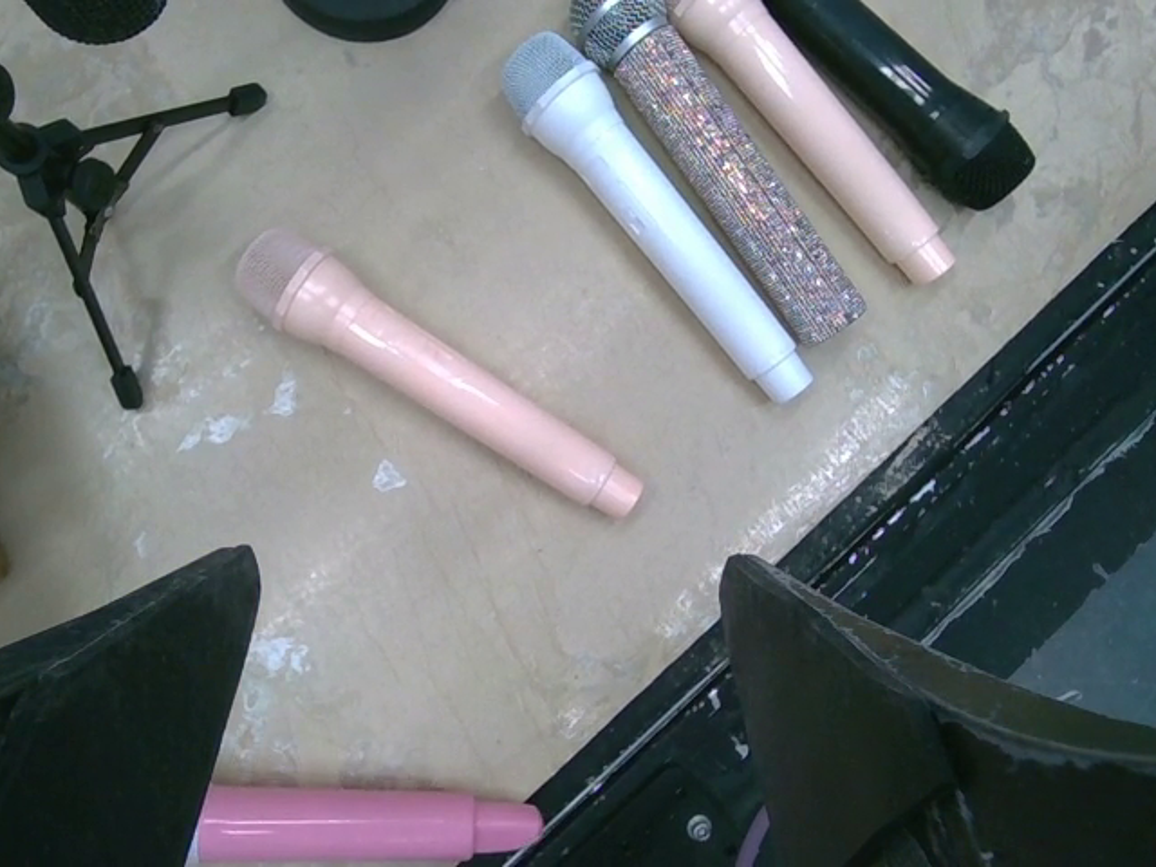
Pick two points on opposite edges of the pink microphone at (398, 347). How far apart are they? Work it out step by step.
True span ≈ 23.1 cm
Edge pixels: (244, 256), (641, 490)
Span in the image = √((641 - 244)² + (490 - 256)²) = 461 px
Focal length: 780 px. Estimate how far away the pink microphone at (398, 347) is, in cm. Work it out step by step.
Distance from the camera = focal length × true span / span in the image = 780 × 23.1 / 461 = 39.1 cm
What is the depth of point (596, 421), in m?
0.432
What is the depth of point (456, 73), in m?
0.437
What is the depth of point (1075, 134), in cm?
46.6
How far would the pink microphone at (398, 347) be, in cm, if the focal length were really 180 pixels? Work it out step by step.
Distance from the camera = focal length × true span / span in the image = 180 × 23.1 / 461 = 9.0 cm
